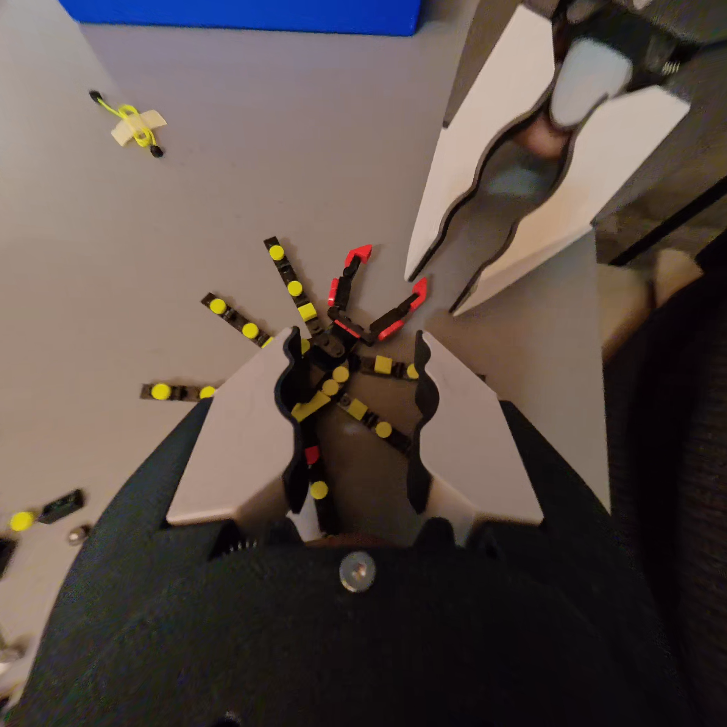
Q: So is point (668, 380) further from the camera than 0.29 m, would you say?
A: nope
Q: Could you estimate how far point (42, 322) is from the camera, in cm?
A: about 17 cm
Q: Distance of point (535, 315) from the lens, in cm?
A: about 18 cm
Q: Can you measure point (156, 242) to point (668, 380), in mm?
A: about 301 mm
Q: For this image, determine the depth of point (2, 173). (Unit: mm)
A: about 197 mm
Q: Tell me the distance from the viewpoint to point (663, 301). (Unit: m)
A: about 0.21 m
